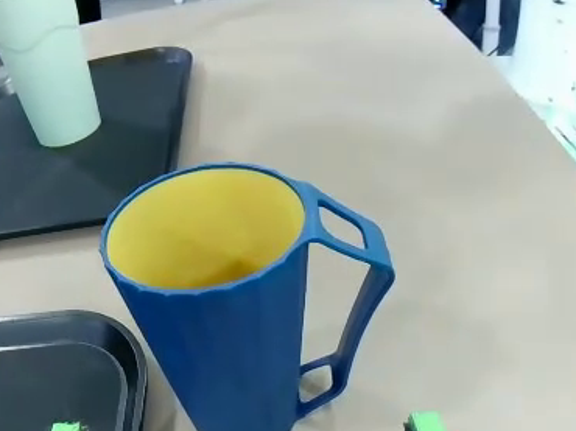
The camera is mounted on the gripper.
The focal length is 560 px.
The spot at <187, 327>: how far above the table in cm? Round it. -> 10 centimeters.
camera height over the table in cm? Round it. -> 24 centimeters.
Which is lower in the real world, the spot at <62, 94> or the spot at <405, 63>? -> The spot at <405, 63>.
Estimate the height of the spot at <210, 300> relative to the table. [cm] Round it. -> 11 centimeters.
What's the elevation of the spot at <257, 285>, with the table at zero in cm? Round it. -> 11 centimeters.
